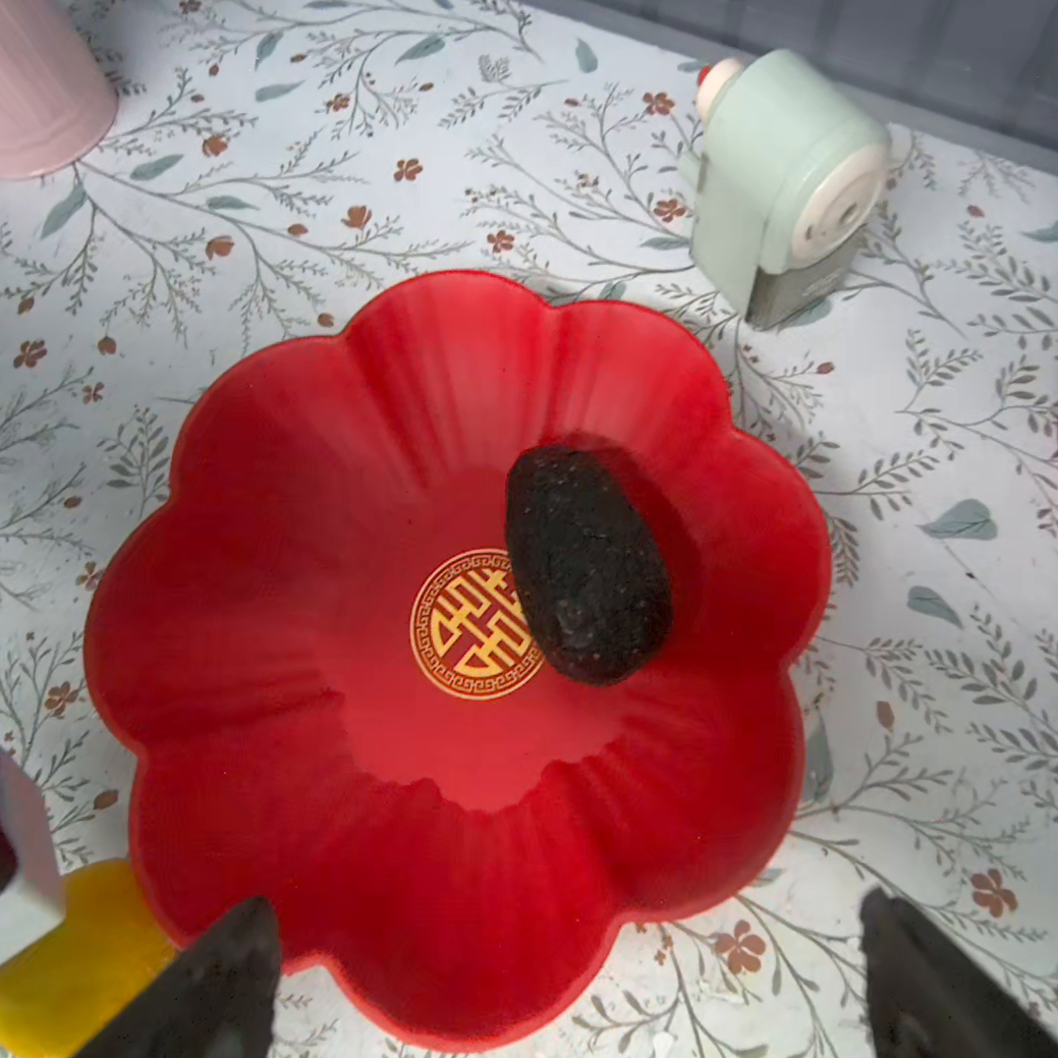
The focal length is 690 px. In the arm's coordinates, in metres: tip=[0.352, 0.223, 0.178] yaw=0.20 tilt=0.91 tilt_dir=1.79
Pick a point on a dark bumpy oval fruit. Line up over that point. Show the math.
Dark bumpy oval fruit: pixel (588, 567)
Spot straight below the gripper: (584, 915)
Offset right in the picture ≈ 0.004 m
Offset up in the picture ≈ 0.098 m
Picture right, in the arm's axes = (cos(yaw), sin(yaw)) = (cos(0.20), sin(0.20)) = (0.980, 0.199)
Picture up, in the arm's axes = (-sin(yaw), cos(yaw)) = (-0.199, 0.980)
Move = offset right × picture right + offset up × picture up = 0.004 × (0.980, 0.199) + 0.098 × (-0.199, 0.980) = (-0.016, 0.097) m
New position = tip + move = (0.352, 0.223) + (-0.016, 0.097) = (0.336, 0.320) m
Distance to move = √((-0.016)² + 0.097²) = 0.098 m
Lined up before moving (within 0.02 m)? 0.098 ≥ 0.02, so no
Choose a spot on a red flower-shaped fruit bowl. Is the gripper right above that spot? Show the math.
Red flower-shaped fruit bowl: pixel (459, 809)
Spot straight below the gripper: (584, 915)
Offset right in the picture ≈ -0.046 m
Offset up in the picture ≈ 0.033 m
Picture right, in the arm's axes = (cos(yaw), sin(yaw)) = (cos(0.20), sin(0.20)) = (0.980, 0.199)
Picture up, in the arm's axes = (-sin(yaw), cos(yaw)) = (-0.199, 0.980)
Move = offset right × picture right + offset up × picture up = -0.046 × (0.980, 0.199) + 0.033 × (-0.199, 0.980) = (-0.052, 0.023) m
New position = tip + move = (0.352, 0.223) + (-0.052, 0.023) = (0.300, 0.246) m
Distance to move = √((-0.052)² + 0.023²) = 0.057 m
Lined up (within 0.02 m)? 0.057 ≥ 0.02, so no
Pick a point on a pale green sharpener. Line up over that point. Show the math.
Pale green sharpener: pixel (791, 156)
Spot straight below the gripper: (584, 915)
Offset right in the picture ≈ 0.083 m
Offset up in the picture ≈ 0.240 m
Picture right, in the arm's axes = (cos(yaw), sin(yaw)) = (cos(0.20), sin(0.20)) = (0.980, 0.199)
Picture up, in the arm's axes = (-sin(yaw), cos(yaw)) = (-0.199, 0.980)
Move = offset right × picture right + offset up × picture up = 0.083 × (0.980, 0.199) + 0.240 × (-0.199, 0.980) = (0.034, 0.252) m
New position = tip + move = (0.352, 0.223) + (0.034, 0.252) = (0.386, 0.475) m
Distance to move = √(0.034² + 0.252²) = 0.254 m
Lined up before moving (within 0.02 m)? 0.254 ≥ 0.02, so no
